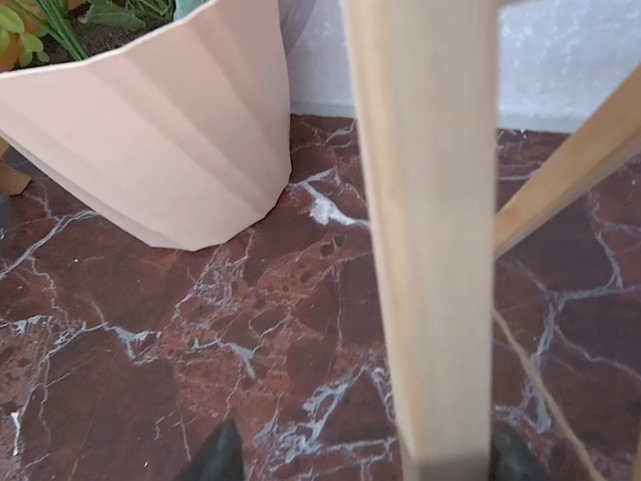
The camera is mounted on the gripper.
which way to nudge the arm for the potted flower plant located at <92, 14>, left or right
My answer: left.
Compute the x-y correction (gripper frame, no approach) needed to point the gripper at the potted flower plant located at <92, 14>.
Go 16.3 centimeters left and 5.7 centimeters up.
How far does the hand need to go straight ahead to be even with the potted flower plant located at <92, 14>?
21.8 centimeters in the pointing direction.
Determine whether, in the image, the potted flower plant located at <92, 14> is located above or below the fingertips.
In the image, the potted flower plant located at <92, 14> is above the fingertips.
